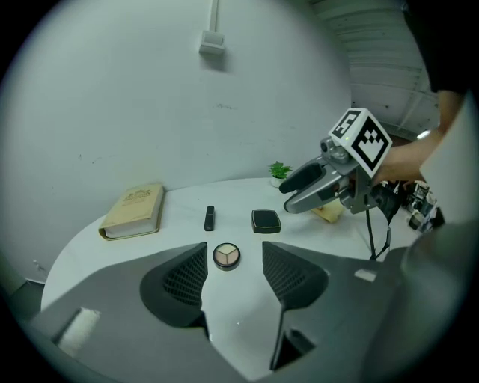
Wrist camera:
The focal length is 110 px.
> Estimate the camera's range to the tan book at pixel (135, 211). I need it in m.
0.227
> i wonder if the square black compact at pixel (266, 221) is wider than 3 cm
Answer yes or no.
yes
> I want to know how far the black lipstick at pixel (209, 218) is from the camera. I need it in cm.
26.5
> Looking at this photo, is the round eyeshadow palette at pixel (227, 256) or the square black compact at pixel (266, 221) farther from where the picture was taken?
square black compact
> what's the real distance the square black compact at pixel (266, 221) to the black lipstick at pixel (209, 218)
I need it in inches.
5.3
